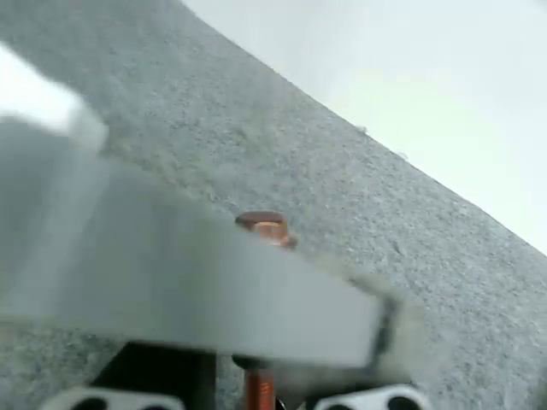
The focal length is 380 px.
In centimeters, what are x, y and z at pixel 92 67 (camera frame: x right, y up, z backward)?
(-20.4, 14.7, -41.2)

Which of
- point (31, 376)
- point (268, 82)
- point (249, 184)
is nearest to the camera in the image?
point (31, 376)

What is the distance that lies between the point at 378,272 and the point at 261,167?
145 millimetres

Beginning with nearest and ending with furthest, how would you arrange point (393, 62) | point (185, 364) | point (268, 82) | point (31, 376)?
point (185, 364) < point (31, 376) < point (393, 62) < point (268, 82)

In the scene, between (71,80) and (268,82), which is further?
(268,82)

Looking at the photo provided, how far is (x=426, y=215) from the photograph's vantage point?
0.405 meters

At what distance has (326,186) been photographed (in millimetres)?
382

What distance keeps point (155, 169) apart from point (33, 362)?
0.169m

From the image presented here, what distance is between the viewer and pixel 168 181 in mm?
306

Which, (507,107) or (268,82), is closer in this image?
(507,107)

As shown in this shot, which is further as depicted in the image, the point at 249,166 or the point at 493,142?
the point at 493,142

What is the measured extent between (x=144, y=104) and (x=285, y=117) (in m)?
0.168

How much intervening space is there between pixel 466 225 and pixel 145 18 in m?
0.531

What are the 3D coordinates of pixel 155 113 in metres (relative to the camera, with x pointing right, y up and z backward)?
(-0.127, 0.092, -0.383)

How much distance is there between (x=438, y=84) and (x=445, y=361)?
1.039ft

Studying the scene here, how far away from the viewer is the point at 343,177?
41.0cm

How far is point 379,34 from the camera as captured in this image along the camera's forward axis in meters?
0.473

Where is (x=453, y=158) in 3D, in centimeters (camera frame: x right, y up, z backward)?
(20.2, 5.6, -46.1)

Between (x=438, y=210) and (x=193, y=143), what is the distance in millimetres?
267

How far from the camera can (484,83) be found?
1.375 ft

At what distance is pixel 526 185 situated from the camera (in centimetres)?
42.4

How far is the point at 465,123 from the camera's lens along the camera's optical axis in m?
0.442

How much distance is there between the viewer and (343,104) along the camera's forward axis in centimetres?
53.0
